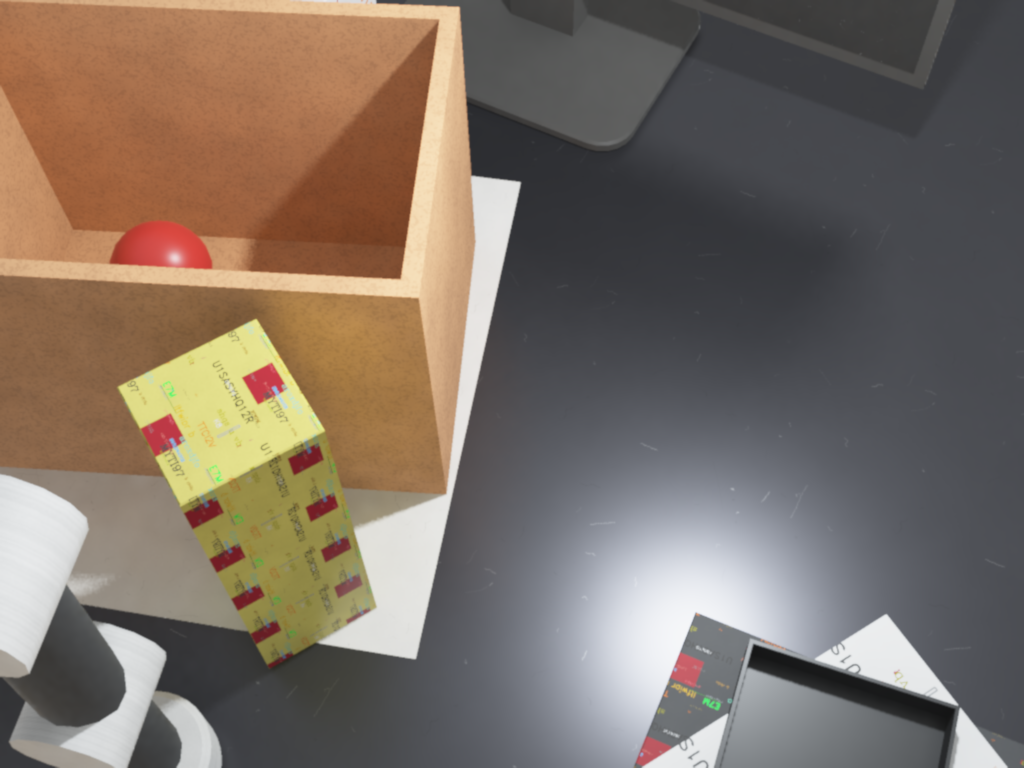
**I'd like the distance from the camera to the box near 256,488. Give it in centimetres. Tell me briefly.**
Around 60.4 cm.

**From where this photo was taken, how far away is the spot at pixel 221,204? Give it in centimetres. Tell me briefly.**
Roughly 89.9 cm from the viewpoint.

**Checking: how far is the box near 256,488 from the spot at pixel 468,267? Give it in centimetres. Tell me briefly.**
Looks like 32.1 cm.

